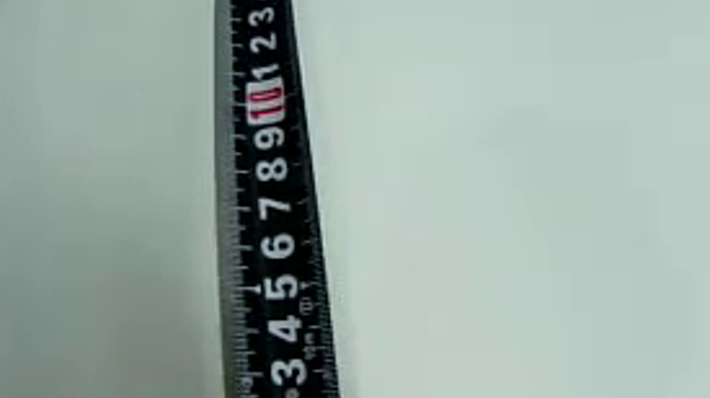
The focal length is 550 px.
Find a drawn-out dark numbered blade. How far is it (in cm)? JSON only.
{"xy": [280, 345], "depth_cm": 12.1}
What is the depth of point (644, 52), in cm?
16.3
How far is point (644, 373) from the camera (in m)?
0.128
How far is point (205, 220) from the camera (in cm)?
14.2
